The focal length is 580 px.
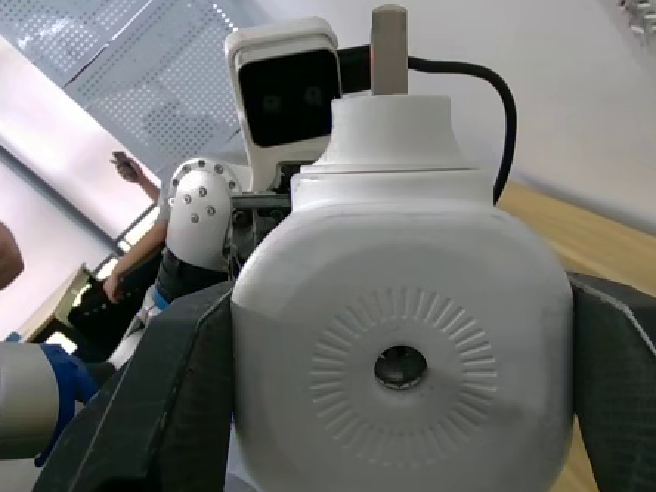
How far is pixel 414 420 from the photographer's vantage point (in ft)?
0.310

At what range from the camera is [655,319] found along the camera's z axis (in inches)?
2.89

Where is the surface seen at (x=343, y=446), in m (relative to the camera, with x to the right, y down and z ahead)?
(0.003, 0.033, 0.095)

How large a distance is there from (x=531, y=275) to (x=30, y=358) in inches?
13.74

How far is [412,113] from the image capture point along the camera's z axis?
0.325 ft

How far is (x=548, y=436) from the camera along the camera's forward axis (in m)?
0.093

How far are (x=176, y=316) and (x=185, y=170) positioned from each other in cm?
28.2

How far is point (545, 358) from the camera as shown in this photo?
9.1cm

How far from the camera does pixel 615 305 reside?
0.261 feet

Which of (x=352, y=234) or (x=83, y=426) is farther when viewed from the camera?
(x=352, y=234)

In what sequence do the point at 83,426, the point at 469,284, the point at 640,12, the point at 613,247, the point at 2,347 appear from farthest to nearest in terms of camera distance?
the point at 613,247 > the point at 2,347 > the point at 640,12 > the point at 469,284 > the point at 83,426

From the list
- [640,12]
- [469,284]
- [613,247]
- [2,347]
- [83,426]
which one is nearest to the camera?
[83,426]

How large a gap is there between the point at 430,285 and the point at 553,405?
0.093 ft

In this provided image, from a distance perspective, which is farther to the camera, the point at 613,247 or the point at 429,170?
the point at 613,247

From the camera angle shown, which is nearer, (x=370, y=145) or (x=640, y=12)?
(x=370, y=145)

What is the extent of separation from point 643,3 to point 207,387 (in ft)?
0.823

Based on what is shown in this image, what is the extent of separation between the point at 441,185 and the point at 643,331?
0.128ft

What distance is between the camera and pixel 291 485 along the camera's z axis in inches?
3.75

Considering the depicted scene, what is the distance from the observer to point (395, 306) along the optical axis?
0.300 ft

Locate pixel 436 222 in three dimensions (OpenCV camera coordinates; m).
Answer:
(0.017, -0.004, 0.090)

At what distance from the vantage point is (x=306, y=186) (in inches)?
3.98

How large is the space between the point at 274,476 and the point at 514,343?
0.146 feet

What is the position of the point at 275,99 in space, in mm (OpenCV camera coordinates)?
(-22, -61, 239)
